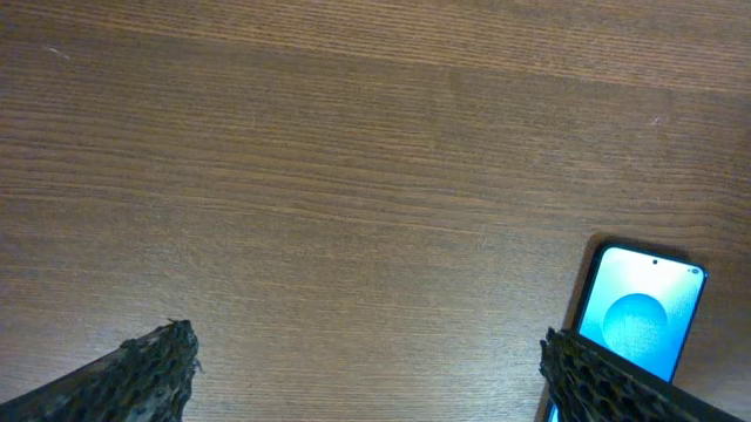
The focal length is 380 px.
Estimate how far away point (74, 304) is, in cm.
24.5
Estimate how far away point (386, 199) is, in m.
0.249
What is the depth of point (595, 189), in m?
0.256
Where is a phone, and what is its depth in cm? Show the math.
Position in the image: (642, 285)
Endpoints: (583, 289), (690, 325)
Span in the image = √((690 - 583)² + (325 - 289)²) = 113 px
Actual span ≈ 7.9 cm
Depth = focal length × actual span / span in the image = 380 × 7.9 / 113 = 26.6 cm
